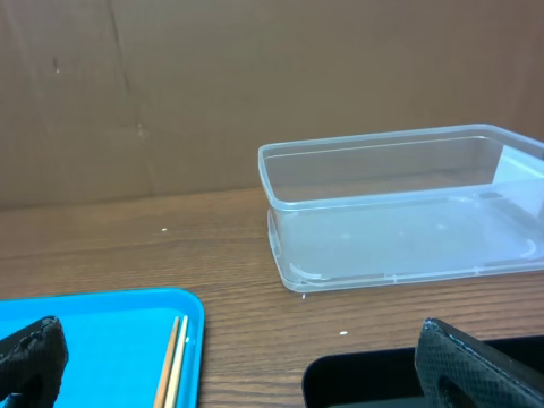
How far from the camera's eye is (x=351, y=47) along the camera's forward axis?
0.536m

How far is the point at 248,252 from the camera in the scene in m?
0.460

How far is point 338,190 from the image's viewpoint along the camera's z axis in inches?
20.68

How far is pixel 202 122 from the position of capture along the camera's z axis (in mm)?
571

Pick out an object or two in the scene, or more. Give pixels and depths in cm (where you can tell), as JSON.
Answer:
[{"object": "shallow black tray", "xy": [377, 380], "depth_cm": 26.5}, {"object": "clear tub", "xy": [424, 204]}]

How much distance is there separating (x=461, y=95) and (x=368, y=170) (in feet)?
0.697

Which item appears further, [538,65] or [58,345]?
[538,65]

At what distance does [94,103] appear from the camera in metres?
0.540

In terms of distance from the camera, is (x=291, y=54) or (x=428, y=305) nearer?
(x=428, y=305)

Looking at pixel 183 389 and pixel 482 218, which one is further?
pixel 482 218

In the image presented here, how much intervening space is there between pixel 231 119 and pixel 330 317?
0.346 metres

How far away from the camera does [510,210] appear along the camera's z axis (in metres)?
0.366

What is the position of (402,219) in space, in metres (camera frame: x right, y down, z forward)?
(0.121, 0.014, 0.355)

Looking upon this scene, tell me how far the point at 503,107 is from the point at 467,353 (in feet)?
2.097

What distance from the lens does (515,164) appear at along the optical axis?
471 mm

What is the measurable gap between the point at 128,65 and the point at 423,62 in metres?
0.432

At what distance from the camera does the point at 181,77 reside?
1.754 feet

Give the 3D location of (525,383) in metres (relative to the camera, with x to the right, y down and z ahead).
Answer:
(0.042, 0.030, 0.065)
